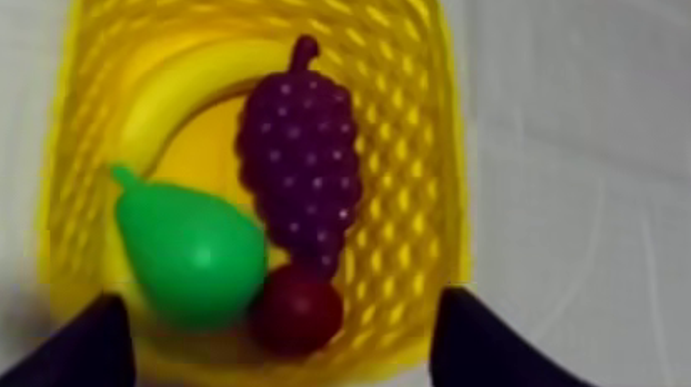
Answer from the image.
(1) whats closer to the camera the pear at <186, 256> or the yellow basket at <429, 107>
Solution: the pear
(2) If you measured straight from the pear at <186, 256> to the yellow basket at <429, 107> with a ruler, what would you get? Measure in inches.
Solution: roughly 5.4 inches
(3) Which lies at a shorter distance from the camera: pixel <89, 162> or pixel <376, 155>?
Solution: pixel <89, 162>
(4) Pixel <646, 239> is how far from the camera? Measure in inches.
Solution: roughly 17.8 inches
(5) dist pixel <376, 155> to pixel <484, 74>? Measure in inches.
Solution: roughly 5.4 inches
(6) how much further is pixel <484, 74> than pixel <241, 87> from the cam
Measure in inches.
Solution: roughly 3.9 inches
